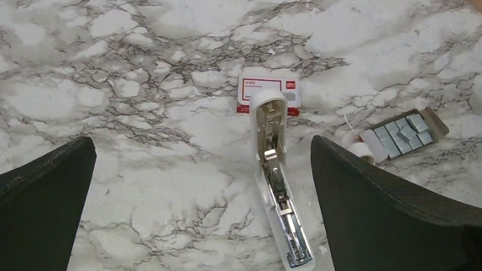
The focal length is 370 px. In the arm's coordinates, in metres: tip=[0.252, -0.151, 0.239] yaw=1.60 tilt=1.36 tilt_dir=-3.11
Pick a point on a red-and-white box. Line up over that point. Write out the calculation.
Red-and-white box: pixel (251, 83)
Going straight down, the gripper lands at: (208, 228)
Gap right in the picture ≈ 0.046 m
Gap up in the picture ≈ 0.149 m
Picture right, in the arm's axes = (cos(yaw), sin(yaw)) = (cos(1.60), sin(1.60)) = (-0.029, 1.000)
Picture up, in the arm's axes = (-sin(yaw), cos(yaw)) = (-1.000, -0.029)
Move = gap right · picture right + gap up · picture up = 0.046 · (-0.029, 1.000) + 0.149 · (-1.000, -0.029) = (-0.150, 0.042) m
New position = tip + move = (0.252, -0.151) + (-0.150, 0.042) = (0.102, -0.109) m
Distance to move = √((-0.150)² + 0.042²) = 0.156 m
Lined up already (within 0.02 m)? 0.156 ≥ 0.02, so no
